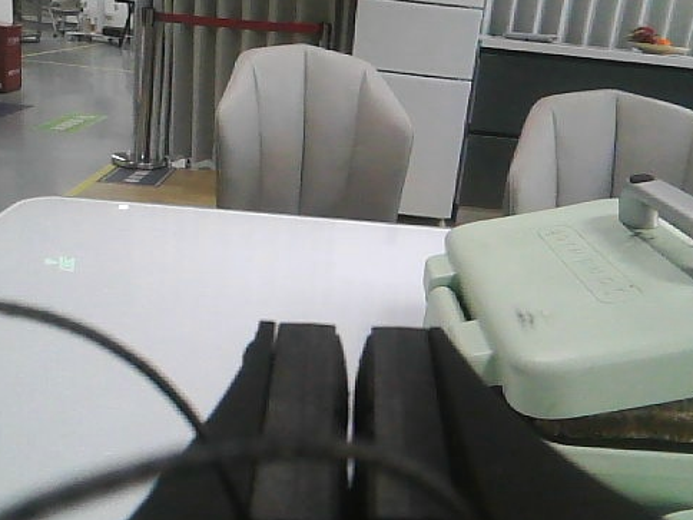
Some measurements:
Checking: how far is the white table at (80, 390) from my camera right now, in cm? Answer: About 49.9 centimetres
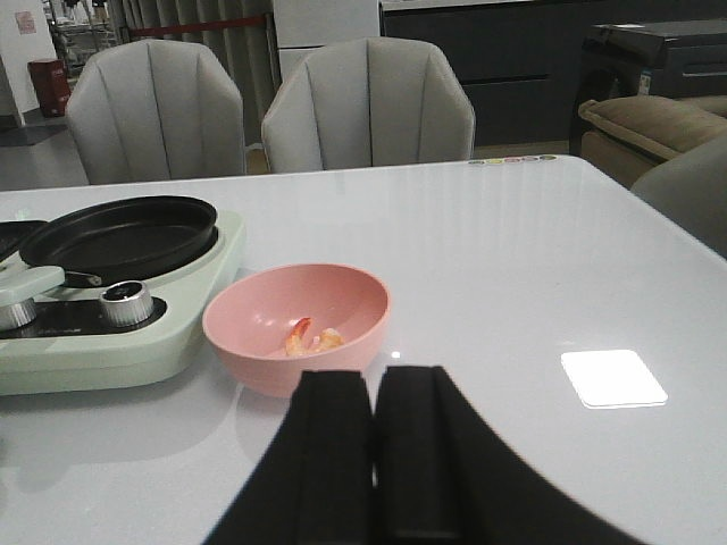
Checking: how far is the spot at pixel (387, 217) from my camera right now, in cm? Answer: About 69.9 centimetres
